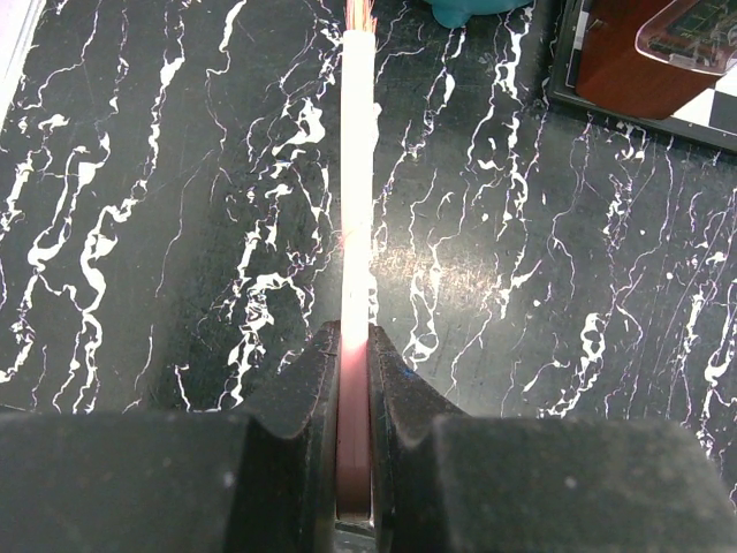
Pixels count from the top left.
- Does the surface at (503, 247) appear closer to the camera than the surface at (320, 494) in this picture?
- No.
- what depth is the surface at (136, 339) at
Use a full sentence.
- The estimated depth of the surface at (136, 339) from the camera is 366 mm.
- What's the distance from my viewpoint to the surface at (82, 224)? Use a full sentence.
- From where the picture was taken, the surface at (82, 224) is about 365 mm away.
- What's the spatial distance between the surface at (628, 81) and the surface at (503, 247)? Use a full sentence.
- Taking depth into account, the surface at (628, 81) and the surface at (503, 247) are 165 mm apart.
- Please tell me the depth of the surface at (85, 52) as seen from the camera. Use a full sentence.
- The surface at (85, 52) sits 371 mm from the camera.
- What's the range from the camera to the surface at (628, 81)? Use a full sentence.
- Seen from the camera, the surface at (628, 81) lies at a depth of 362 mm.
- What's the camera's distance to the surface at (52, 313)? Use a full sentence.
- Along the camera's viewing axis, the surface at (52, 313) is 360 mm out.
